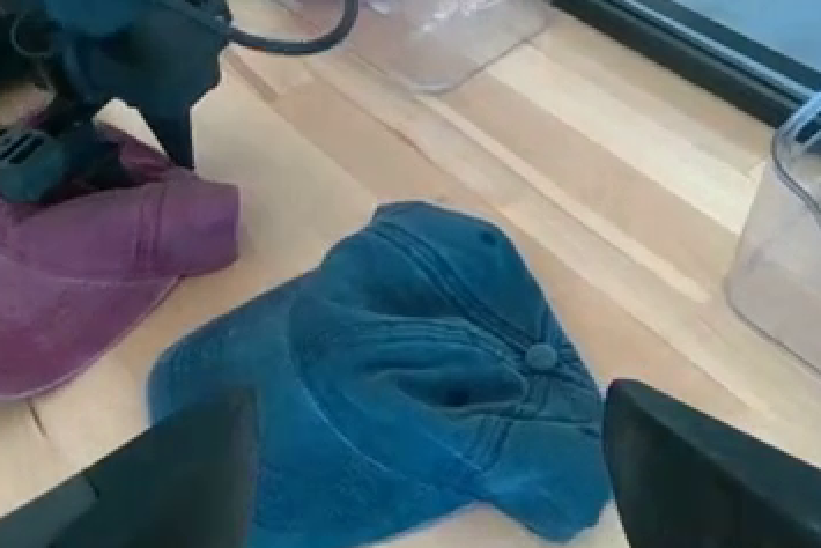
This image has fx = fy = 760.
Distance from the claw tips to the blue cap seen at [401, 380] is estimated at 249 millimeters.
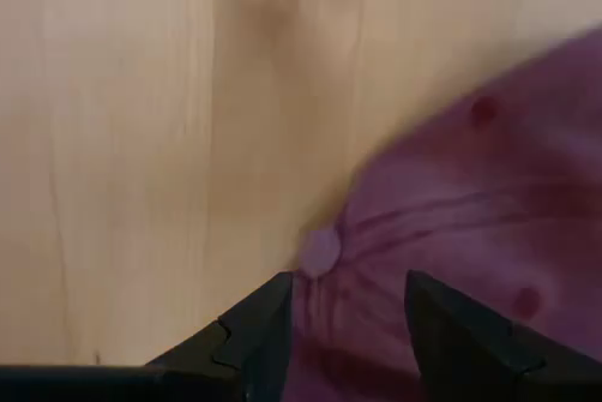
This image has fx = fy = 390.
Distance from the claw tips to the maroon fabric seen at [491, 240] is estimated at 61 millimeters.
